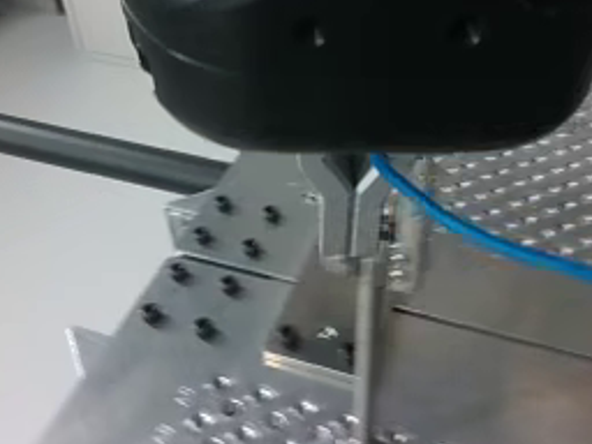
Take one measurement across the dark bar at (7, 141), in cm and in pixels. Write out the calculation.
Real size ≈ 2.8 cm
Opposite edges: (5, 154), (13, 118)
Size in pixels = sqrt((13 - 5)^2 + (154 - 118)^2) = 37 px
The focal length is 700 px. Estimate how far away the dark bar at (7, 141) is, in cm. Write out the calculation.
Depth = focal length * real size / size in pixels = 700 * 2.8 / 37 = 53.0 cm
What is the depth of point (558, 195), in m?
0.417
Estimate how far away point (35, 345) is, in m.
1.208
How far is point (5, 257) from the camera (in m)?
1.365
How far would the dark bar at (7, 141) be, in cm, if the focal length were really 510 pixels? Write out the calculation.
Depth = focal length * real size / size in pixels = 510 * 2.8 / 37 = 38.6 cm
